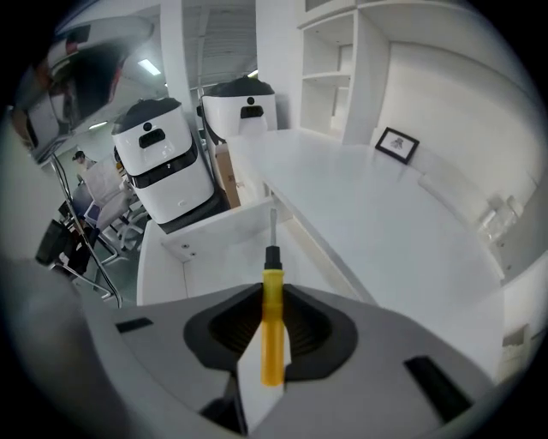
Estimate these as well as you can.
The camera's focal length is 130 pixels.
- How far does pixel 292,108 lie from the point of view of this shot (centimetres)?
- 84.0 centimetres
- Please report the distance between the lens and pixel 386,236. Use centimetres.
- 13.4 centimetres
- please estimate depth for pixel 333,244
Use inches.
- 5.1 inches
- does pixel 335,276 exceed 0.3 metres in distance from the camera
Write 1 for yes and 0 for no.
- 0
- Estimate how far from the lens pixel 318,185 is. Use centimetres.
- 20.5 centimetres
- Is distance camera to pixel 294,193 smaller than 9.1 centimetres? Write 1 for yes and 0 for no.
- 0
